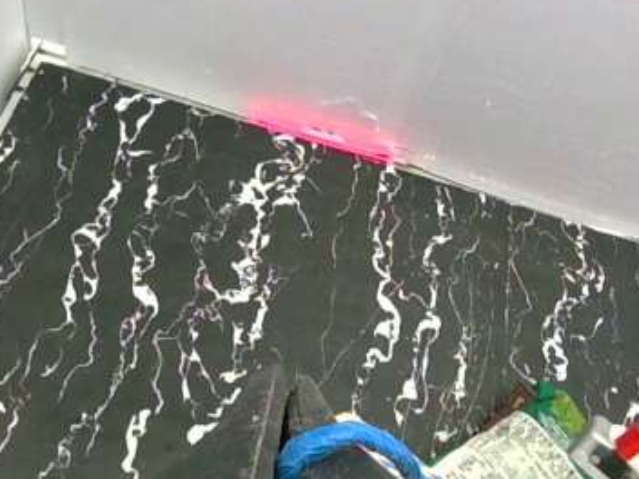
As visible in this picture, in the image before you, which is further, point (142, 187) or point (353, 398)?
point (142, 187)

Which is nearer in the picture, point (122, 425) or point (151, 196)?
point (122, 425)

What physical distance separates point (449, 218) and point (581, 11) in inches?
8.92

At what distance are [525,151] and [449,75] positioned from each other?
124 millimetres

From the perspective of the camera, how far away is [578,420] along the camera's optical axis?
0.587 meters

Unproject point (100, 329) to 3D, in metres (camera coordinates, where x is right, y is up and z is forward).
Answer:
(-0.181, -0.074, 0.578)

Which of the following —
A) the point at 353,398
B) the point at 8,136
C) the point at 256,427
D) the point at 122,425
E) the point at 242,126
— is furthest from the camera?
the point at 242,126

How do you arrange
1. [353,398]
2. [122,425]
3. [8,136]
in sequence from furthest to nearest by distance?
[8,136] → [353,398] → [122,425]

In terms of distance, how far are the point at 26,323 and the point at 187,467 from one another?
52.4cm

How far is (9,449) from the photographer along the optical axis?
1.658 feet

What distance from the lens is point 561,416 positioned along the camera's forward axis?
57.7 centimetres

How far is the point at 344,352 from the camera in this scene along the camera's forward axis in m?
0.624

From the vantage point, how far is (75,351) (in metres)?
0.562

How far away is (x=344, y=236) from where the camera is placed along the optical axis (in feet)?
2.290

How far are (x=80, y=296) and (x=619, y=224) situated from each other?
577 millimetres

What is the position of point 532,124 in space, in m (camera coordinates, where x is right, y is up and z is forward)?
(0.213, 0.114, 0.731)

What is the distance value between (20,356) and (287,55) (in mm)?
377

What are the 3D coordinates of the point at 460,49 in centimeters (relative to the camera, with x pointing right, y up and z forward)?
(13.0, 17.5, 68.1)

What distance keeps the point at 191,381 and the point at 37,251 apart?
17.7 centimetres

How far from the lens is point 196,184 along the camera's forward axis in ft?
2.263

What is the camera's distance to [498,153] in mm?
765

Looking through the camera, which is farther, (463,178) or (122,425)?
(463,178)

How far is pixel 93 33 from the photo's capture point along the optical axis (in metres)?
0.722
